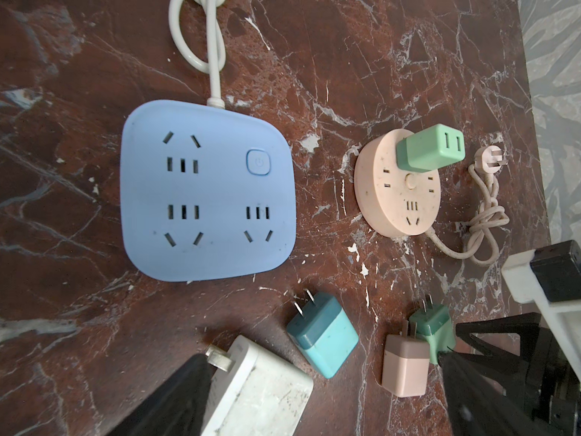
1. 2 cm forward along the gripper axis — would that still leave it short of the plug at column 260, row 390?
yes
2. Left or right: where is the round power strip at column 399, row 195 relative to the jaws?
right
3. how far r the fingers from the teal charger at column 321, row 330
roughly 10 cm
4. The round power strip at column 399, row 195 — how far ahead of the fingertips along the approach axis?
roughly 17 cm
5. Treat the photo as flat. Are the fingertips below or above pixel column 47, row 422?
above
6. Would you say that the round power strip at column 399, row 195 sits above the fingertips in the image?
yes
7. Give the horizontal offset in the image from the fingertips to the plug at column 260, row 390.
4 cm left
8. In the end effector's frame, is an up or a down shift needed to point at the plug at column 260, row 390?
down
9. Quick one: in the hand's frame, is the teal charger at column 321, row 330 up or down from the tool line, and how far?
6 cm down
